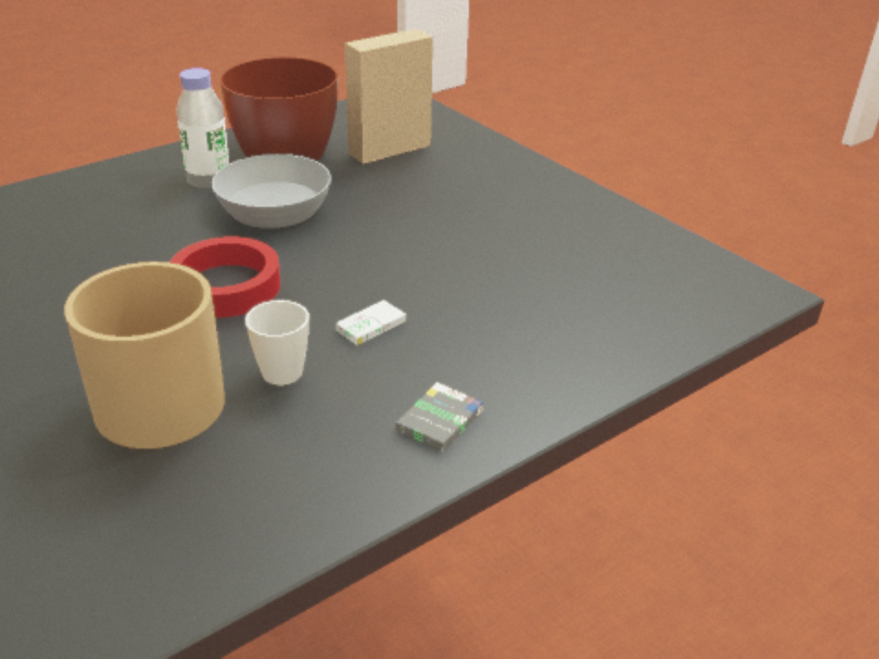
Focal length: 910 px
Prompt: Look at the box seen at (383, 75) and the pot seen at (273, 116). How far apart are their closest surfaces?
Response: roughly 1.0cm

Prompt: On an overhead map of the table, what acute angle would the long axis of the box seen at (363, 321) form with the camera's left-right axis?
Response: roughly 43°

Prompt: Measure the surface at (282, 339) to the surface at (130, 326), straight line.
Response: roughly 12.1cm

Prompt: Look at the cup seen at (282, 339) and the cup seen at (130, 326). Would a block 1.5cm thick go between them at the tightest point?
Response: yes

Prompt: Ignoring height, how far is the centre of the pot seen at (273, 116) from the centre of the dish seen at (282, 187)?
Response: roughly 13.6cm

